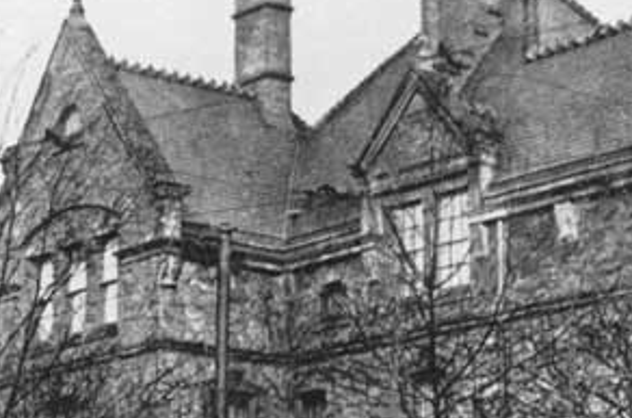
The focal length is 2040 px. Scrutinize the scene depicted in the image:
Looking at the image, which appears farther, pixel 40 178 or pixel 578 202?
pixel 40 178

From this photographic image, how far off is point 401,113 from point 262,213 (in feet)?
16.2

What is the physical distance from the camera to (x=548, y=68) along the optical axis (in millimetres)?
36799

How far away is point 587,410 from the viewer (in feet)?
88.1

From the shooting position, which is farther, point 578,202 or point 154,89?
point 154,89

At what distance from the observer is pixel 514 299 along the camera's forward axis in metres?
33.7

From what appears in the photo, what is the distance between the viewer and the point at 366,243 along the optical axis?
123 ft

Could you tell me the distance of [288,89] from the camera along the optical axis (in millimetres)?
44116

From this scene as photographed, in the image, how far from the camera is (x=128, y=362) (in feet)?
126

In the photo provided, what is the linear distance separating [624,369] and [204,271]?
14.6 metres

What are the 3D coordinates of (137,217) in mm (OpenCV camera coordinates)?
(-3380, 167, 38955)

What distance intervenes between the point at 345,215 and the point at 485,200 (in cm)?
471

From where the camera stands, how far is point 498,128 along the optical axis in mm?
35960

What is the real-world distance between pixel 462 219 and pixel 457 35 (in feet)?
14.3

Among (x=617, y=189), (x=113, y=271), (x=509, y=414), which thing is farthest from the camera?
(x=113, y=271)

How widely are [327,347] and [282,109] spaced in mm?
9699

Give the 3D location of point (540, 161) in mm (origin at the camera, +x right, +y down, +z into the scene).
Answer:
(3825, -816, 34849)

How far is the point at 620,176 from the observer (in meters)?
33.1

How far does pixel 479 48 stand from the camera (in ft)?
126

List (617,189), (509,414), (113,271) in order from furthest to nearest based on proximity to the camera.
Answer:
(113,271) → (617,189) → (509,414)

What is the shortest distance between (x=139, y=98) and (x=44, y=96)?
2053 mm

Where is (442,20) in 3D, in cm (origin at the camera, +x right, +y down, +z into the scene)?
(237, -353, 3838)
